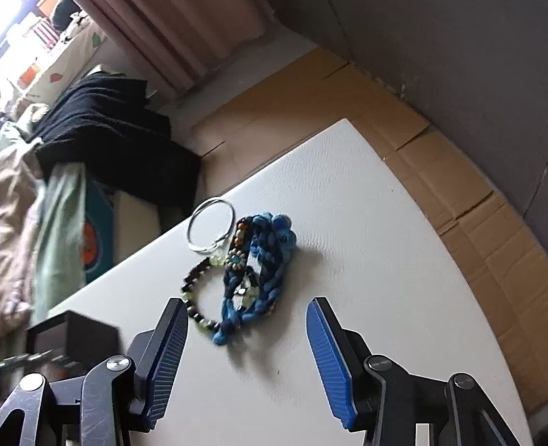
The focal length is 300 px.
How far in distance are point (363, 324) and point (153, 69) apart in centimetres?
144.3

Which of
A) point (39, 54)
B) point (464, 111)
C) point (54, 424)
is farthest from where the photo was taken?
point (39, 54)

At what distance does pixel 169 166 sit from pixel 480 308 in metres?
0.92

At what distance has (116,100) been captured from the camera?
34.08 inches

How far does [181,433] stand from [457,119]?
73.7cm

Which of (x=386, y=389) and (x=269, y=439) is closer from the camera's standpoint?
(x=386, y=389)

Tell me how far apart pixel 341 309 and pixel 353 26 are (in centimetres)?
86.2

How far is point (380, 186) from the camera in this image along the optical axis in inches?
7.68

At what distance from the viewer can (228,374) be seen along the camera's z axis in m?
0.18

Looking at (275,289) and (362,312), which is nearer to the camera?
(362,312)

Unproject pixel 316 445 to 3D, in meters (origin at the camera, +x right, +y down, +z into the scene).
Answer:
(0.028, 0.125, 0.136)

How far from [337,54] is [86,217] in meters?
1.01

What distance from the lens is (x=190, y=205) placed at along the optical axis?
0.97m

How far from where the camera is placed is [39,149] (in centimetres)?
56.0

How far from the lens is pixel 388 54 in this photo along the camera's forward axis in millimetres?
676

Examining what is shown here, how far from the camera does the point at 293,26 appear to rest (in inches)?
47.52

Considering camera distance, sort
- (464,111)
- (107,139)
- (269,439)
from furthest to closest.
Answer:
(107,139)
(464,111)
(269,439)

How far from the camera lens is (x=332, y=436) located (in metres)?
0.14

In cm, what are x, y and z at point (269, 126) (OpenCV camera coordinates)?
(-1.0, -32.7, 98.9)

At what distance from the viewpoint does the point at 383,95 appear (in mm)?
824

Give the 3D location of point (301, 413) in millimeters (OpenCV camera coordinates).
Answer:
(18, 110, 150)

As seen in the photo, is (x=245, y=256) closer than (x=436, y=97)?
Yes

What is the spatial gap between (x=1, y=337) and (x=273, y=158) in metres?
0.84
